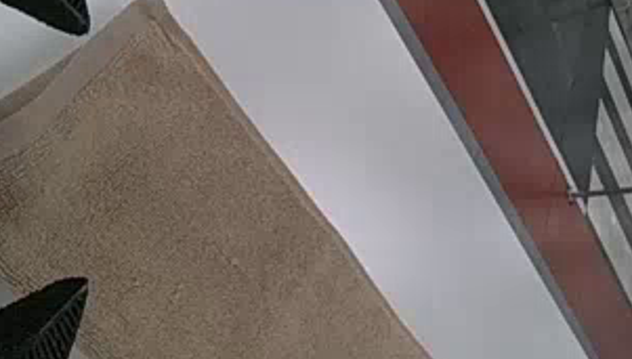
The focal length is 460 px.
Query: How much distance separates the camera from point x=116, y=265, in mm? Number only.
Result: 236
Query: How much distance separates the camera from the smooth hem @ x=38, y=120, in mm? Number only.
Result: 213
Query: How much distance separates the camera from point x=85, y=93, in mm? Number only.
Result: 233
Query: How much distance separates the camera from point x=154, y=93, in mm? Number only.
Result: 264
Query: How much distance separates the camera from point x=433, y=171, in mm? Number only.
Result: 485
